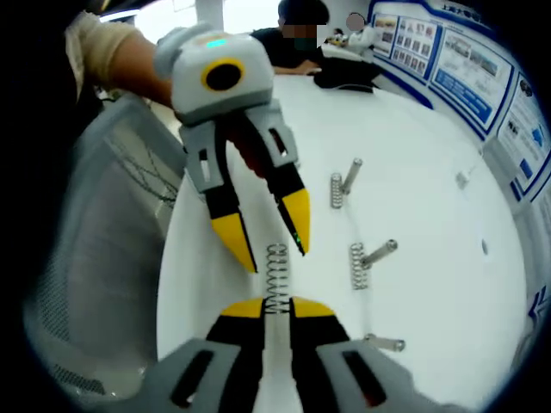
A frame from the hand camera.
Distance of the bare pin at 385,344 from the lens? [centimetres]
Answer: Roughly 10.7 cm from the viewpoint.
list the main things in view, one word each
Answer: grippers, springs, pins, table, posters, person, bin
I'd like the distance from the camera to pixel 368,207. [centimetres]
Answer: Roughly 22.8 cm.
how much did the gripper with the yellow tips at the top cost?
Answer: Can't tell its price from the photo.
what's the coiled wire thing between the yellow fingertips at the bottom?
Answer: a metal spring
